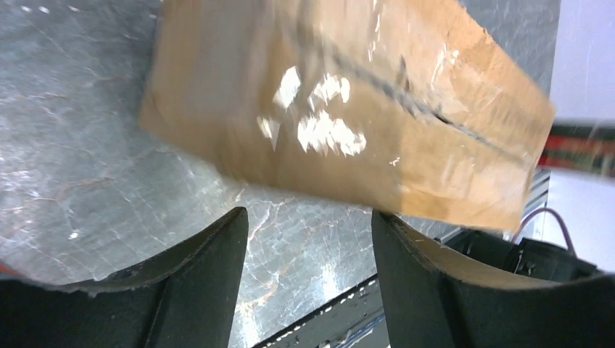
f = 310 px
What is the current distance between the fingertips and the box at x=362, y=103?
Something like 7 centimeters.
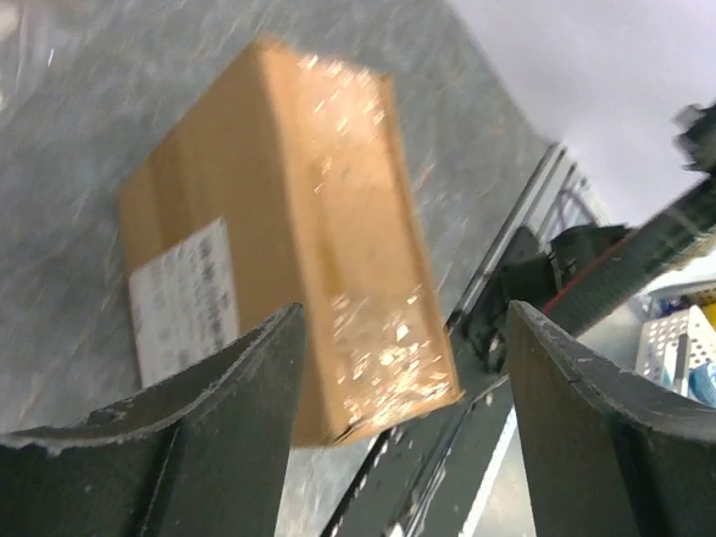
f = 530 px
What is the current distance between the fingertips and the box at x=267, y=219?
Something like 9 centimeters.
